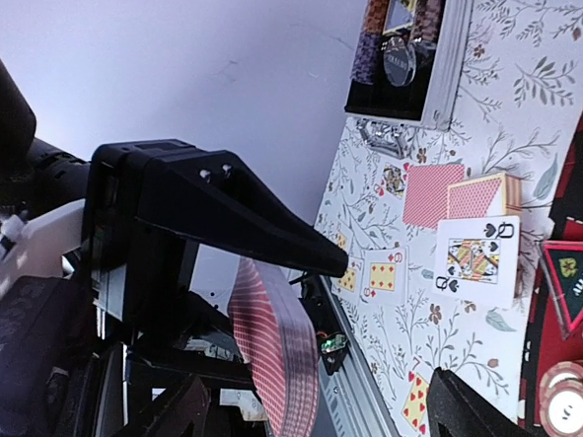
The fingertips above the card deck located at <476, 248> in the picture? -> No.
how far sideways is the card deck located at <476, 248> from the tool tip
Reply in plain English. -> The lateral move that lines the hand up with the card deck located at <476, 248> is 12.3 centimeters right.
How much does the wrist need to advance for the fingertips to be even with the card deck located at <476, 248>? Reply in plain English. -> In the pointing direction, the distance still to close between the jaws and the card deck located at <476, 248> is 13.6 centimeters.
